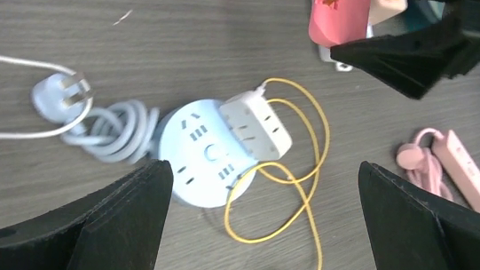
To tap the pale blue round socket hub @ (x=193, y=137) on the edge nearest to the gripper, which edge should the gripper aim for, left or right as seen by the camera?
Answer:
right
Would packing the pale blue round socket hub away shrink the tally of items right of the gripper in the camera's view?
Answer:
no
